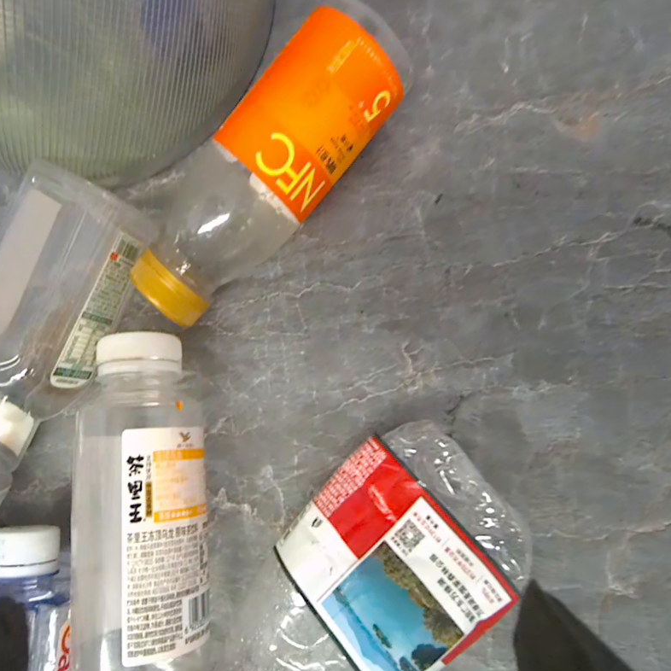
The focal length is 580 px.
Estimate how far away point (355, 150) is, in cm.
27.1
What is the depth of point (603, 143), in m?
0.281
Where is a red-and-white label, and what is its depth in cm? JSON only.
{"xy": [406, 587], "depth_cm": 22.2}
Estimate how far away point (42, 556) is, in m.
0.262
